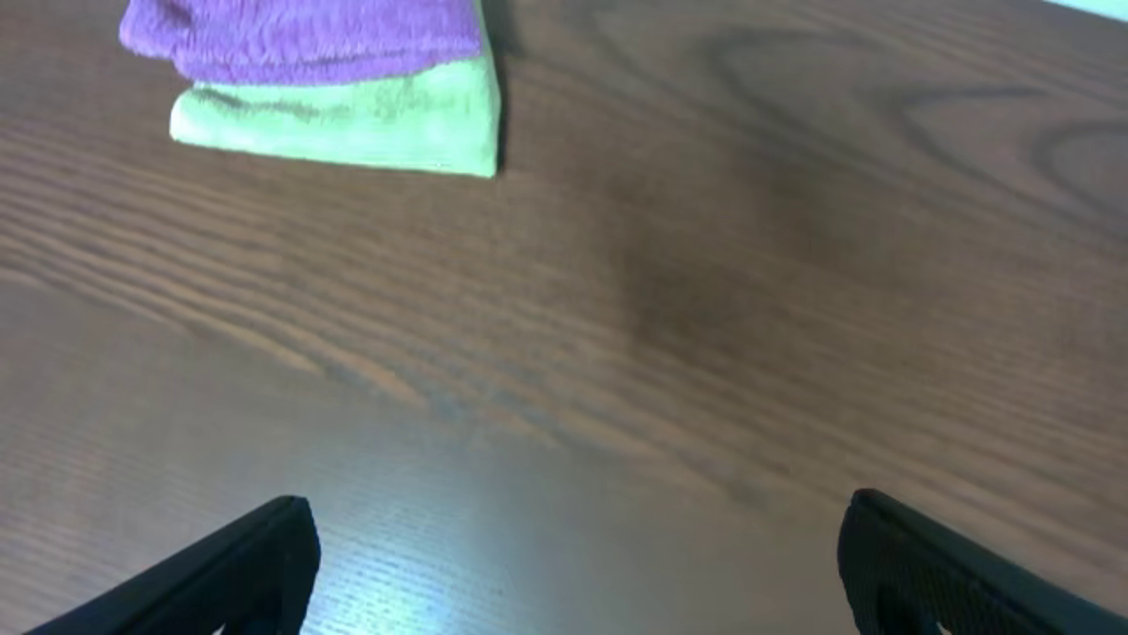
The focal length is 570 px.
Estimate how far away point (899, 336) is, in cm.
31.6
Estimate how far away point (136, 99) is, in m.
0.337
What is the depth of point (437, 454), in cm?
29.8
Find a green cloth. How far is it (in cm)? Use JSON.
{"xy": [413, 122], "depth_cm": 30.0}
